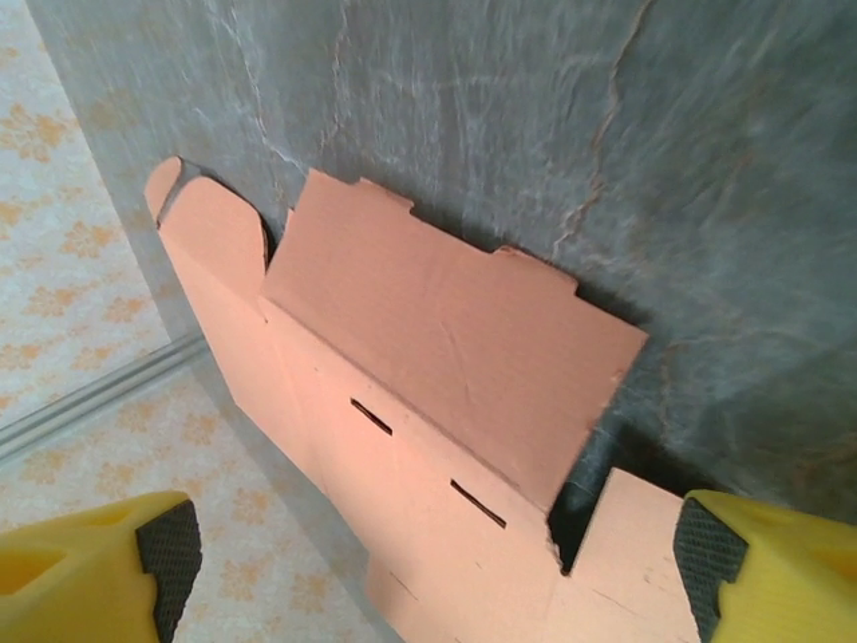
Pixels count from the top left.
- tool tip to the salmon-orange die-cut card sheet at pixel (429, 401): 3.2 centimeters
